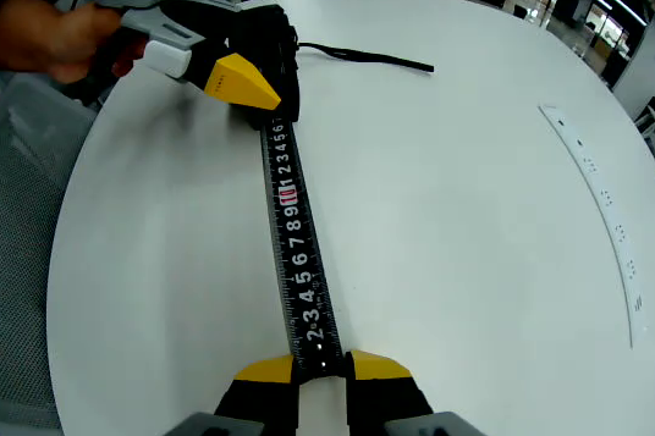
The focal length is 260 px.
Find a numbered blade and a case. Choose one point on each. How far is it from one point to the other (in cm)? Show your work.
Numbered blade: at (295, 248), depth ≈ 12.9 cm
Case: at (269, 39), depth ≈ 13.2 cm
Difference in the image plane ≈ 13.6 cm
Depth difference = 13.2 - 12.9 = 0.3 cm
Distance = √(difference in the image plane² + depth difference²) = √(13.6² + 0.3²) = 13.6 cm
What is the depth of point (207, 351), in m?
0.125
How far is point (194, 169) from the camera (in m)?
0.174
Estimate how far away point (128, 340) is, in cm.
12.6
